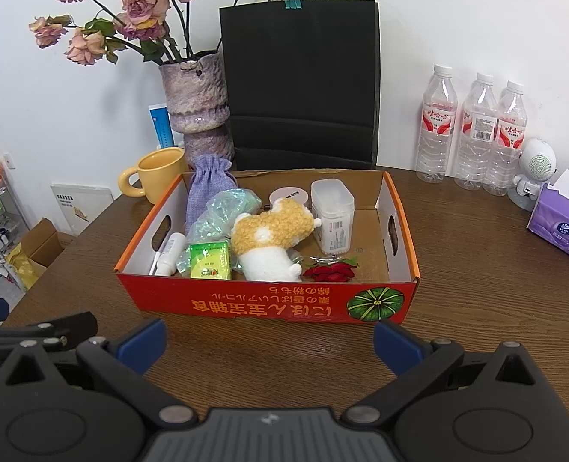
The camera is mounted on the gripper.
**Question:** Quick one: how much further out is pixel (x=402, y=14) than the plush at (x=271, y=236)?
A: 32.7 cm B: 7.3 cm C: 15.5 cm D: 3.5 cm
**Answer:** B

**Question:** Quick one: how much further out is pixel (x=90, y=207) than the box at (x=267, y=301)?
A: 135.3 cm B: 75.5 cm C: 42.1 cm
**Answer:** B

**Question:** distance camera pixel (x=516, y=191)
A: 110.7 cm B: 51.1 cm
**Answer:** B

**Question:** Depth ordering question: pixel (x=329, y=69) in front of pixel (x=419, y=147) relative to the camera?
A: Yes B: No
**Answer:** A

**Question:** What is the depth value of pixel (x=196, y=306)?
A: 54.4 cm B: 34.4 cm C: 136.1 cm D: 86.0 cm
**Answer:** B

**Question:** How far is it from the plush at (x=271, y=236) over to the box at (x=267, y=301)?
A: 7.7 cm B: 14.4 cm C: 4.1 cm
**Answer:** A

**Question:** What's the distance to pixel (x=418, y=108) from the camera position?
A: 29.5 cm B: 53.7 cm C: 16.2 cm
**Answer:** B

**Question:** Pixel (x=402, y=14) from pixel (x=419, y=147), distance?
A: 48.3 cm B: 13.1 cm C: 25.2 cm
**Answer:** C

